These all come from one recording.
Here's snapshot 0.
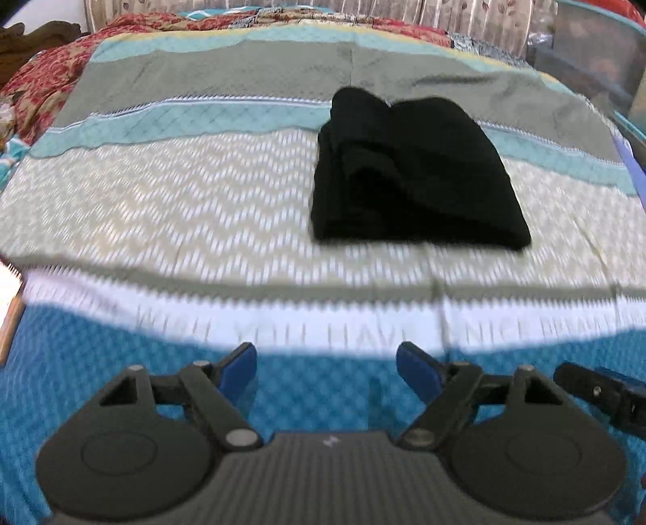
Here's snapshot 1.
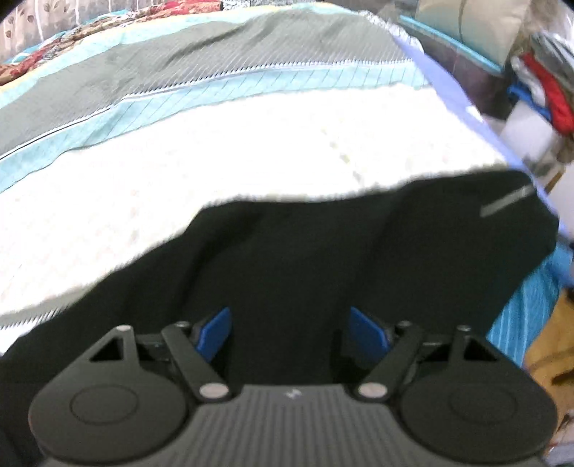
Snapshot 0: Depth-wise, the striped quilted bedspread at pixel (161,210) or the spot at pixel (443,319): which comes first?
the spot at pixel (443,319)
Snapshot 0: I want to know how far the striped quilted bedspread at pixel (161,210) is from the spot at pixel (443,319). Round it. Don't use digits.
twenty-nine centimetres
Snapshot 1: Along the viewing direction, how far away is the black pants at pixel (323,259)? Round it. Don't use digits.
twenty-two centimetres
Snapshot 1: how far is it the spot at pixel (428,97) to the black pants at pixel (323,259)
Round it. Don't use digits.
forty-nine centimetres
